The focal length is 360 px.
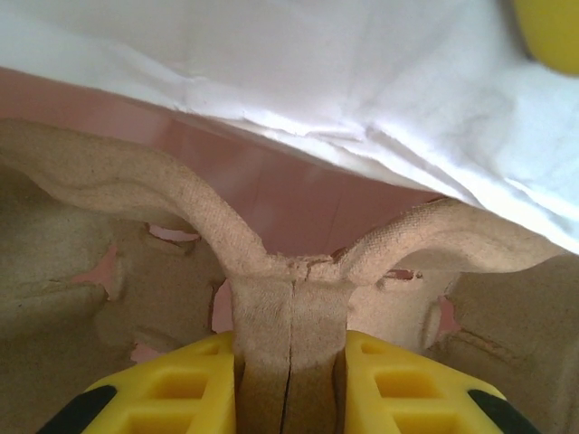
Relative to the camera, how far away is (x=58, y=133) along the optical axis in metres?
0.073

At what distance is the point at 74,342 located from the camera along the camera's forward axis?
0.118 m

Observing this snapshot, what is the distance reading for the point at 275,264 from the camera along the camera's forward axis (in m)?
0.070

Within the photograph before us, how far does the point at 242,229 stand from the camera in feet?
0.230

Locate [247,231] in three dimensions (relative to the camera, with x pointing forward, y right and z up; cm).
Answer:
(7.0, -0.7, -0.3)

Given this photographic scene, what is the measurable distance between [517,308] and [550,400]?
2.8 centimetres

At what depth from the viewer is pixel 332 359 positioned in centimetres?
7.4

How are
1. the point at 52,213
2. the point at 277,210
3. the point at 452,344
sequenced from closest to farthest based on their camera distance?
the point at 52,213, the point at 452,344, the point at 277,210

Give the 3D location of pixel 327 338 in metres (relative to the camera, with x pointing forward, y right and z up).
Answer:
(0.073, 0.009, -0.025)

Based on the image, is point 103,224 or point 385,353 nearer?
point 385,353

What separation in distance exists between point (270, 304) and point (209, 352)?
2.0 centimetres

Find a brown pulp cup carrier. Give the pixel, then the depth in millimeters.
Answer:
(290, 306), 72 millimeters

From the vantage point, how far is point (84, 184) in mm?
78

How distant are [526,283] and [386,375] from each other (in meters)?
0.076

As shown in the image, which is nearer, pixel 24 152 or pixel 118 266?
pixel 24 152

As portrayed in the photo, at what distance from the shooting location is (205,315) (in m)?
0.112

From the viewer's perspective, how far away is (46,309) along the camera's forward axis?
0.109 metres

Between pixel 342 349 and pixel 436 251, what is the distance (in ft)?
0.102
